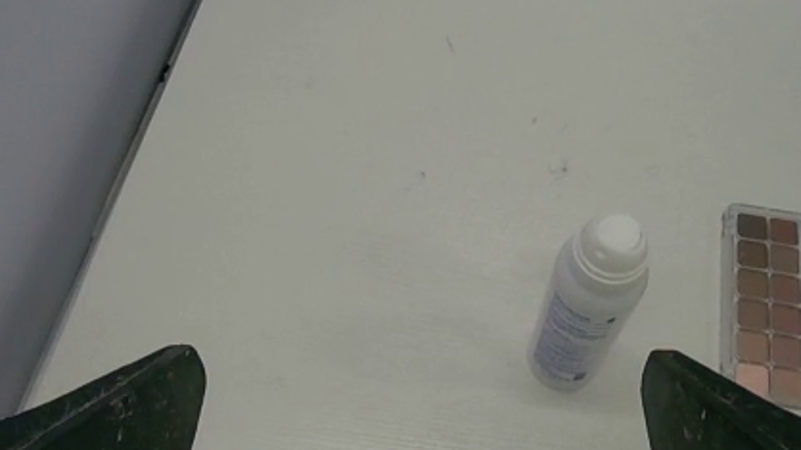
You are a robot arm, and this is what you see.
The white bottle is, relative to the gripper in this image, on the right.
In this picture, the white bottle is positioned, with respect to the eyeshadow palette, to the left.
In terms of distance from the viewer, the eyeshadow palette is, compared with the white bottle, farther.
